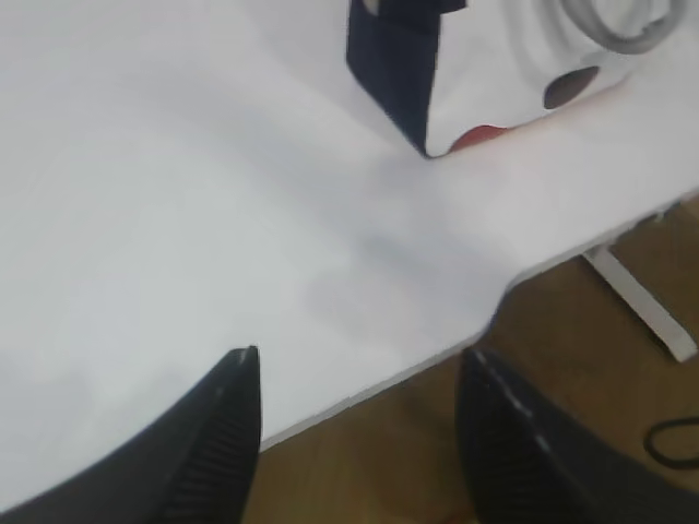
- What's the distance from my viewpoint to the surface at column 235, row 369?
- Close to 10.5 centimeters.
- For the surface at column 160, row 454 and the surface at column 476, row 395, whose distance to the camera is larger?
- The more distant is the surface at column 476, row 395.
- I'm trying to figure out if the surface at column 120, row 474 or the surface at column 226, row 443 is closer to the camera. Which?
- That's the surface at column 120, row 474.
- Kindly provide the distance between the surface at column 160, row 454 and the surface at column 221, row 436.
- Estimated: 1.5 centimeters.
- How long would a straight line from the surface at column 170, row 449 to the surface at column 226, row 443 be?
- 1.6 centimeters or so.
